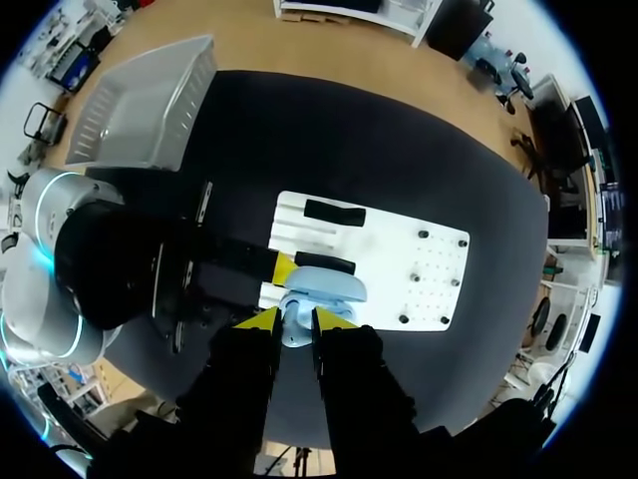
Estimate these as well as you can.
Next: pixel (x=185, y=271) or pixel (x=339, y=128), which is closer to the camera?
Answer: pixel (x=185, y=271)
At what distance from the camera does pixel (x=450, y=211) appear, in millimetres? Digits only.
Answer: 265
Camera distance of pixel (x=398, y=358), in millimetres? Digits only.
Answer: 262
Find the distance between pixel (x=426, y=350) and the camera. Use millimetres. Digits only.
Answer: 262
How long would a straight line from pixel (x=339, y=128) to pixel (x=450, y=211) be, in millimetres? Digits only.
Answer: 205
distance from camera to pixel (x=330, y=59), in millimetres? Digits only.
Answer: 1034
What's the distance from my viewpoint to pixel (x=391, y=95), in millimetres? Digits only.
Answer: 1035
